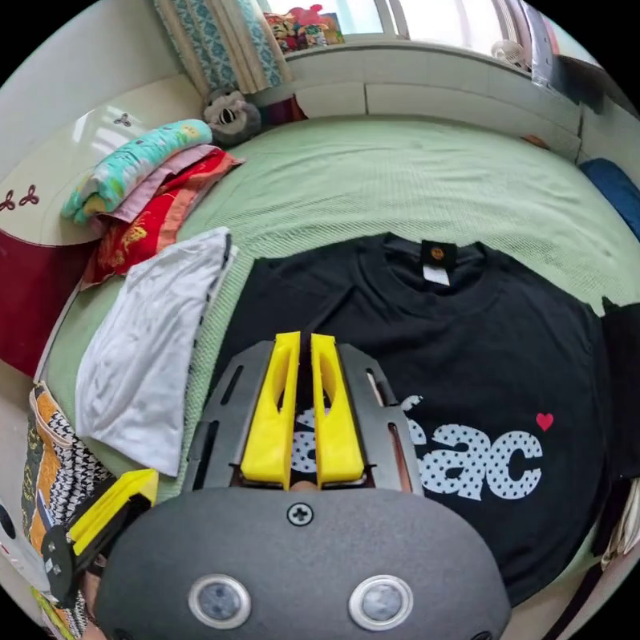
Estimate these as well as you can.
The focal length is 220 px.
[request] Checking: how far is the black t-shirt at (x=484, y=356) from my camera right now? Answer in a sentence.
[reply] The depth of the black t-shirt at (x=484, y=356) is 19.9 centimetres.
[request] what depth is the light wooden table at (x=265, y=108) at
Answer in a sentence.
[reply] I can't tell, because I don't see any light wooden table.
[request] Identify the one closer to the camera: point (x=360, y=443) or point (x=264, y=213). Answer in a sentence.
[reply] In the comparison between point (x=360, y=443) and point (x=264, y=213), the closer to the camera is point (x=360, y=443).
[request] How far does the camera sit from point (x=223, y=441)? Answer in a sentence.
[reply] Measured from the camera, point (x=223, y=441) is 6.0 centimetres away.
